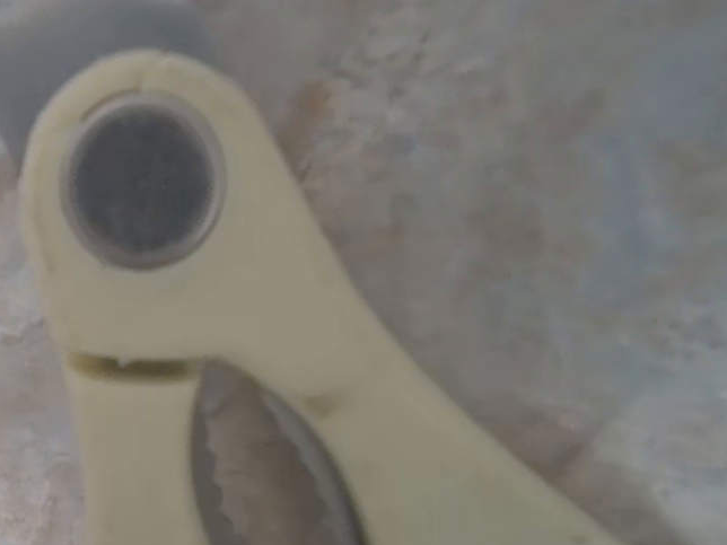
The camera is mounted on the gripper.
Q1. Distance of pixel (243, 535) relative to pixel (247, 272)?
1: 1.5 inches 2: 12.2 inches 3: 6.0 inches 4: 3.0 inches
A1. 1: 1.5 inches

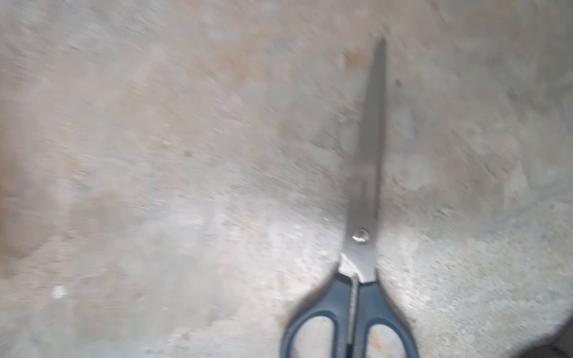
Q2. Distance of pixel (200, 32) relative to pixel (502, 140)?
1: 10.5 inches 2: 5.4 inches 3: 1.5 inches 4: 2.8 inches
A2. 2: 5.4 inches

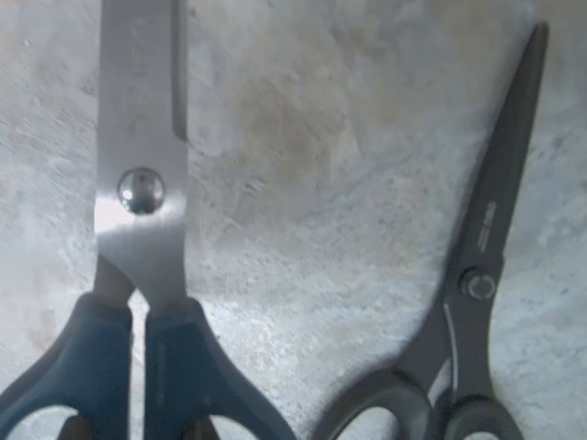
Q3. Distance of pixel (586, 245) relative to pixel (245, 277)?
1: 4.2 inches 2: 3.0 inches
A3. 1: 4.2 inches

